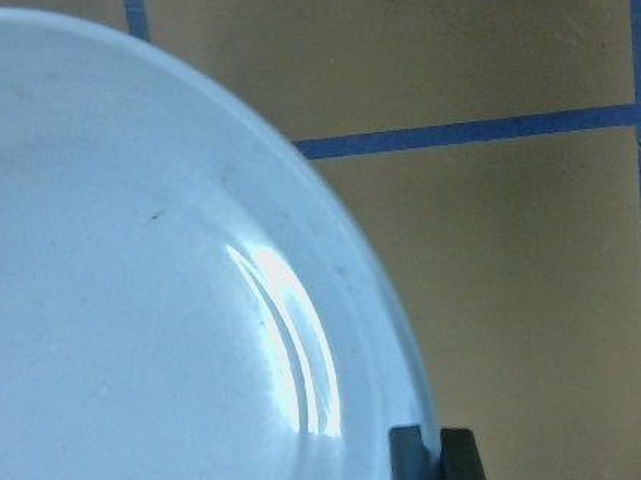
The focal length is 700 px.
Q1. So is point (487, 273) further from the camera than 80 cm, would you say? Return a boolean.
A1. False

